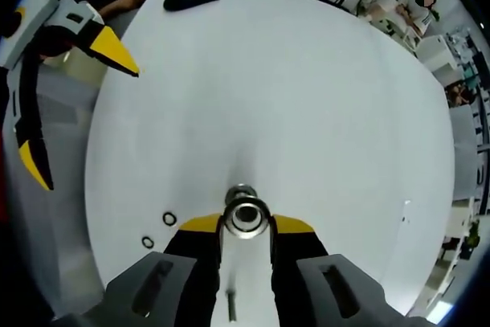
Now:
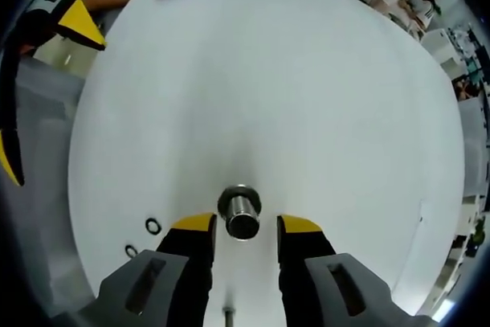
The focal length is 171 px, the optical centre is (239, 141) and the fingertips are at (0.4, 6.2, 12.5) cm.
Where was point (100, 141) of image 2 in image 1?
[117, 146]
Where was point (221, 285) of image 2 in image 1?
[225, 272]
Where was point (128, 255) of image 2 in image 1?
[144, 246]
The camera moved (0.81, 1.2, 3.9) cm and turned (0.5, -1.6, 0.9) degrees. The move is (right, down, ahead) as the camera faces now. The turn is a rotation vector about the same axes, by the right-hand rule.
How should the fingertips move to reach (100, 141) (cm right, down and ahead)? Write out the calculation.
Same point in image 1: (117, 146)
Lens distortion: too large to triangulate
Depth by eye: about 15.4 cm
Right of the camera: about -16.5 cm
Down from the camera: about -0.1 cm
Offset = (right, down, depth) - fingertips = (-16.5, -0.1, 15.4) - (0.4, 6.2, 12.5) = (-16.9, -6.3, 2.9) cm
Between the fingers? no
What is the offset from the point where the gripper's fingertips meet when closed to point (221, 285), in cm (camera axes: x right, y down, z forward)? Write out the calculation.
Same point in image 1: (225, 272)
Lens distortion: too large to triangulate
Depth by eye: about 13.6 cm
Right of the camera: about -2.0 cm
Down from the camera: about 15.6 cm
Offset = (right, down, depth) - fingertips = (-2.0, 15.6, 13.6) - (0.4, 6.2, 12.5) = (-2.4, 9.4, 1.1) cm
Between the fingers? no
